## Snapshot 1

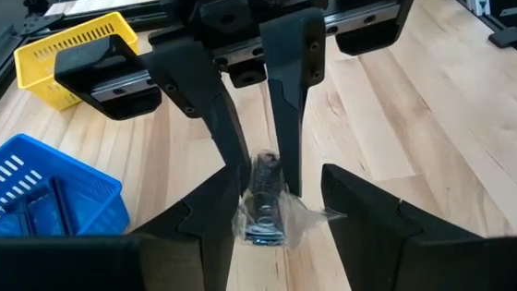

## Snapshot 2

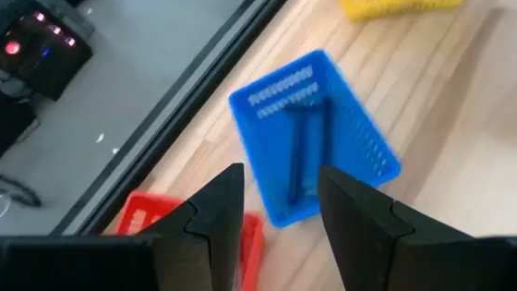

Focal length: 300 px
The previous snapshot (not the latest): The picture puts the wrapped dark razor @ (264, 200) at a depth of 0.107 meters.
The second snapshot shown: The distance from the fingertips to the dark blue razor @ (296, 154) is 0.213 meters.
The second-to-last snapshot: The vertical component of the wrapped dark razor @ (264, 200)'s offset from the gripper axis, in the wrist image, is 0.006 meters down.
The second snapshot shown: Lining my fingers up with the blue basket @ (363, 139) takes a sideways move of 0.091 meters to the right.
